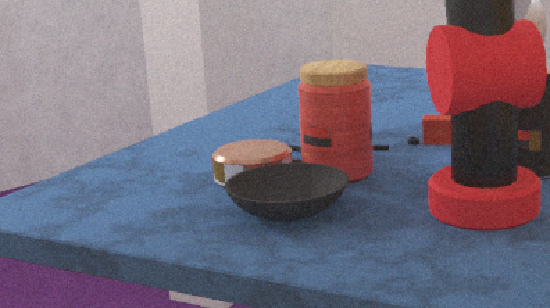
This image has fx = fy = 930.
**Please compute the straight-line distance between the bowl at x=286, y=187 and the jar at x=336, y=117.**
0.089 metres.

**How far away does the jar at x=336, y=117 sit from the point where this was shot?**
0.965 metres.

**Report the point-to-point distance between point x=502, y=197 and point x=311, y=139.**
0.235 metres.

